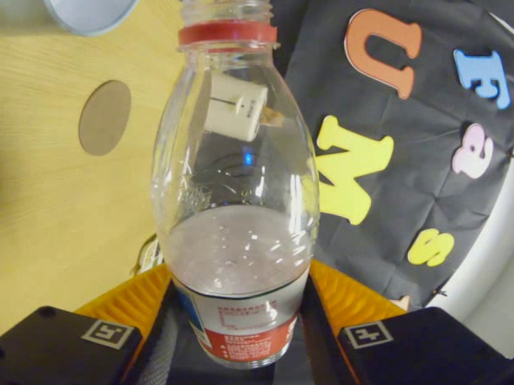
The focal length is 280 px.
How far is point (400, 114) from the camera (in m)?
0.87
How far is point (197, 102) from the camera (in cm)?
8.7
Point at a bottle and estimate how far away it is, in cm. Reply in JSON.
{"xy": [234, 185], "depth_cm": 8.6}
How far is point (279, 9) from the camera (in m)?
0.81
